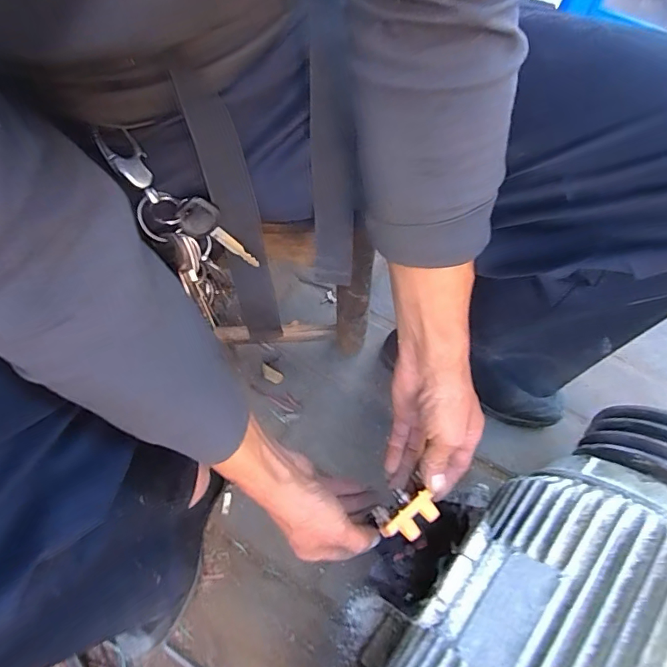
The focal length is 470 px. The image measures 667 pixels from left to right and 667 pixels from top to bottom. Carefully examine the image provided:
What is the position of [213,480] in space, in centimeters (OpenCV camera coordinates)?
(-14.1, 17.3, 54.8)

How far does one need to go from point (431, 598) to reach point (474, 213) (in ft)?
1.01

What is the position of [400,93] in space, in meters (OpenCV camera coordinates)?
(0.038, -0.137, 0.266)

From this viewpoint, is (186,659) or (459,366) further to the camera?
(186,659)

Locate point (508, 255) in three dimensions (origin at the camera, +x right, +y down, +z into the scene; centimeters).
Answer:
(12.5, -5.6, 33.2)

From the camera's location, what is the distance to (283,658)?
1.794ft

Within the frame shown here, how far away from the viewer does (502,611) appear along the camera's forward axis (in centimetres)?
37.9

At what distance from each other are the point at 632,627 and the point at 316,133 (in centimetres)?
43.1

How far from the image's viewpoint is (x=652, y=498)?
1.325ft

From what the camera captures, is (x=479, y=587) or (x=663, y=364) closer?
(x=479, y=587)

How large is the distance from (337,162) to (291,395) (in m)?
0.41

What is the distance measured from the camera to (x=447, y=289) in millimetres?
345

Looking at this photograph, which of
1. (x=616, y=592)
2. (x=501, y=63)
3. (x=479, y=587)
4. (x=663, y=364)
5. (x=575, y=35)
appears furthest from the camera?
(x=663, y=364)

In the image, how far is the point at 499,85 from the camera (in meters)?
0.26

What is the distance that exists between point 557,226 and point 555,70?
9.3 cm

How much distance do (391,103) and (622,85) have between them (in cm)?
13.0

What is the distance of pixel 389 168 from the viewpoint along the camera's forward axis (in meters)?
0.29

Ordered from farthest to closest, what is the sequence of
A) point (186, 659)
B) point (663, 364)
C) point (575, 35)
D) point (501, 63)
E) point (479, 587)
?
point (663, 364), point (186, 659), point (479, 587), point (575, 35), point (501, 63)

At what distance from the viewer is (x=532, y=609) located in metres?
0.37

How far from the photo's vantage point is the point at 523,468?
644 millimetres

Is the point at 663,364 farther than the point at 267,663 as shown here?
Yes

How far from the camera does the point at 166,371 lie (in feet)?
0.91

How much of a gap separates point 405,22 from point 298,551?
41.2 centimetres
